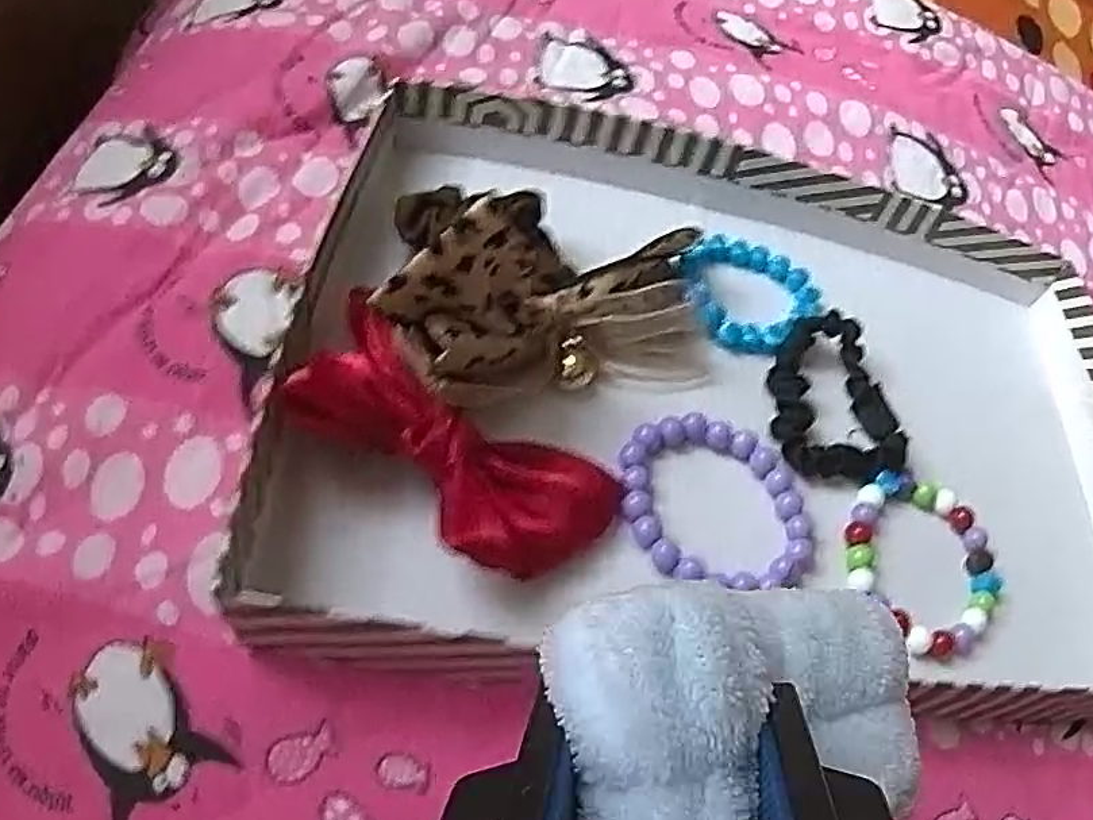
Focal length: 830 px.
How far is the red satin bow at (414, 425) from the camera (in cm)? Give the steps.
Physical size ≈ 9.7 cm
Endpoints: (318, 354), (581, 549)
Apparent size = √((581 − 318)² + (549 − 354)²) = 327 px
Depth = focal length × physical size / apparent size = 830 × 9.7 / 327 = 24.6 cm
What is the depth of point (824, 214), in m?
0.352
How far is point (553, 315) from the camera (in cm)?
26.7
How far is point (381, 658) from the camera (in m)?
0.204
